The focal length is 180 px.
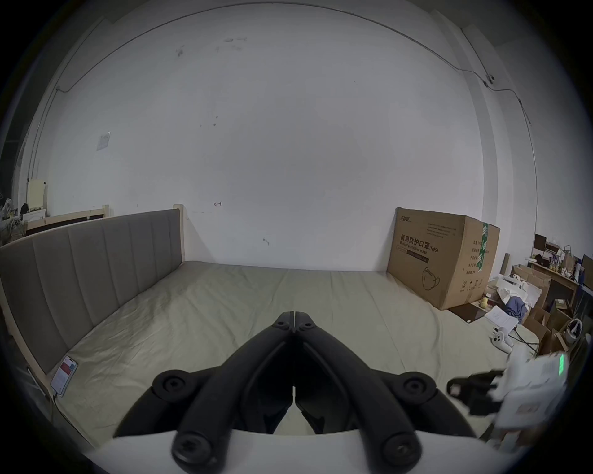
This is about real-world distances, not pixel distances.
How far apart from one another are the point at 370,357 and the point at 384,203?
1.039m

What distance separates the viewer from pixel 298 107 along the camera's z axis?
3.191 ft

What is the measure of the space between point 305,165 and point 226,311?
932 mm

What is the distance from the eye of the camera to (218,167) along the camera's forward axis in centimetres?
101.1

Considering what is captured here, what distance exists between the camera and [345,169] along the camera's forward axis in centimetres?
108.6

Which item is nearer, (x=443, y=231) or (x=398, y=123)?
(x=443, y=231)

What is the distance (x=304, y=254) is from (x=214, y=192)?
0.721 metres

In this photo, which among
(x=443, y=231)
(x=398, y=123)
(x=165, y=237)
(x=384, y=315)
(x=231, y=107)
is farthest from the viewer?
(x=398, y=123)

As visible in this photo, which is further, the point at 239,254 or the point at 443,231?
the point at 239,254

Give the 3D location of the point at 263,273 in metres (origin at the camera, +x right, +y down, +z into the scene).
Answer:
(-0.197, 0.217, 1.026)

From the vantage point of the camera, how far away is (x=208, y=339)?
438 mm

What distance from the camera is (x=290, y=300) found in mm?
749

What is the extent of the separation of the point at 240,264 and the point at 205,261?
0.825 feet

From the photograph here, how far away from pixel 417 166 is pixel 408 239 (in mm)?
625

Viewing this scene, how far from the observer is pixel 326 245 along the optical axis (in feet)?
3.851

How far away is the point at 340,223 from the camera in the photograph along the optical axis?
3.789ft

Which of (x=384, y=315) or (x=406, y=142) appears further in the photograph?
(x=406, y=142)

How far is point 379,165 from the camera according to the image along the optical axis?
1.097 m

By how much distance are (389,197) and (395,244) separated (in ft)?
1.148

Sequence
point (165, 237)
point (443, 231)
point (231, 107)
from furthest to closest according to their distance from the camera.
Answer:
point (231, 107) > point (165, 237) > point (443, 231)

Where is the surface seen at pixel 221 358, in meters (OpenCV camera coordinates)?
(-0.205, 0.333, 0.379)

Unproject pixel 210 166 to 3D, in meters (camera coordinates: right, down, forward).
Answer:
(-0.562, -0.459, 1.002)

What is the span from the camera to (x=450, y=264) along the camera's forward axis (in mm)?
650
